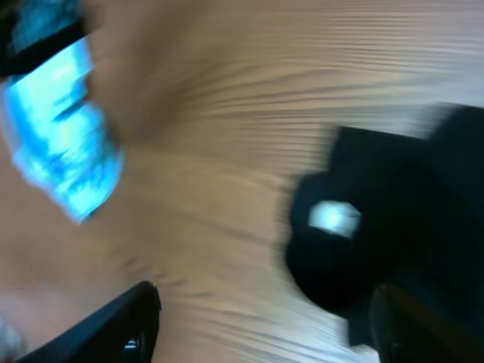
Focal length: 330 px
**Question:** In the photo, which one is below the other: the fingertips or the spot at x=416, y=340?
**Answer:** the spot at x=416, y=340

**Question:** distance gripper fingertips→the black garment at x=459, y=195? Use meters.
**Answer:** ~0.256 meters

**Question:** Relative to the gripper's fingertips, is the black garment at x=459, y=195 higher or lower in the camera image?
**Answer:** higher

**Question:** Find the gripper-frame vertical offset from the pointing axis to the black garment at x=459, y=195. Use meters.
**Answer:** down: 0.059 meters

